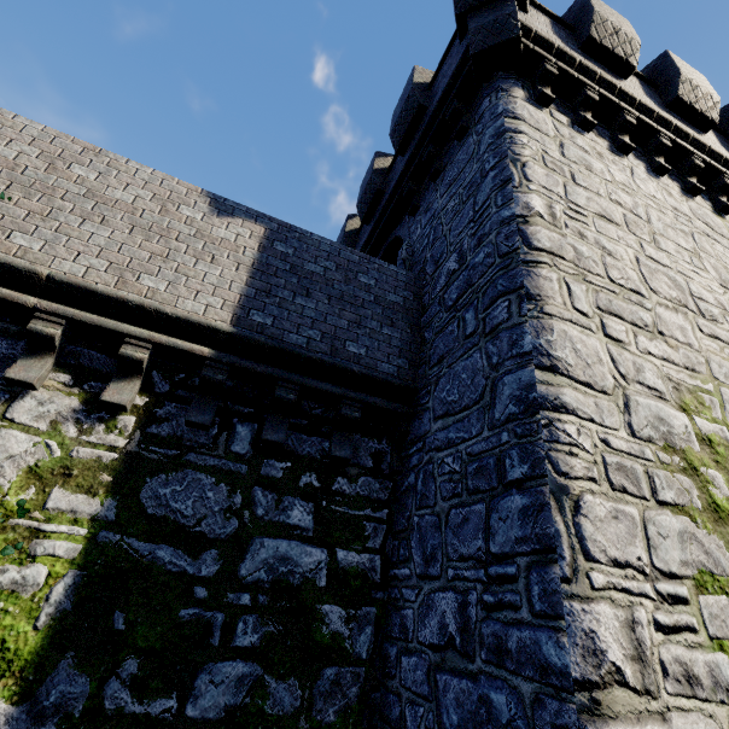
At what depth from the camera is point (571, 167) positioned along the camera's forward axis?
636 centimetres

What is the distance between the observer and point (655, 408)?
4.22 meters

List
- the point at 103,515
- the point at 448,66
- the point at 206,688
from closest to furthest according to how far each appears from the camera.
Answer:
the point at 206,688 < the point at 103,515 < the point at 448,66

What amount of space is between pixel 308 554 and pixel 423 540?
1511mm

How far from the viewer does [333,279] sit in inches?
262

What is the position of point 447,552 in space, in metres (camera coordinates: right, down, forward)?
(0.91, 2.06, 4.19)

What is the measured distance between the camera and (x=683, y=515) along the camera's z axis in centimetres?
361

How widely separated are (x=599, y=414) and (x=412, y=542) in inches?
108

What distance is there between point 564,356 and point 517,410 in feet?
2.62

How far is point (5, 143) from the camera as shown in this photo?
552cm

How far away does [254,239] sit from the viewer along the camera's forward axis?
6397mm

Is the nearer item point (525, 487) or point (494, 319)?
point (525, 487)

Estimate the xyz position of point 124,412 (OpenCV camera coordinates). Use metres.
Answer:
(-3.06, 0.61, 4.98)

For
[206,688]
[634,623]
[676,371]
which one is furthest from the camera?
[676,371]

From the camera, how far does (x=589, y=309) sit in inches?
182

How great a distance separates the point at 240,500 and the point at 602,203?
7065 mm

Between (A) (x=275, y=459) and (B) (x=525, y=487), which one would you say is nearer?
(B) (x=525, y=487)

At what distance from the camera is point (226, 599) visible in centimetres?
448

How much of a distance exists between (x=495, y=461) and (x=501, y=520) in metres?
0.58

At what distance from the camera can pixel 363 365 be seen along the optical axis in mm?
6079

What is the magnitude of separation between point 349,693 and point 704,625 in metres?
3.70

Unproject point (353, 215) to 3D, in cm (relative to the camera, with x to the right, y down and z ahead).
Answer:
(-42, -548, 1430)

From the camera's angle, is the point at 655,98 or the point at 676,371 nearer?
the point at 676,371
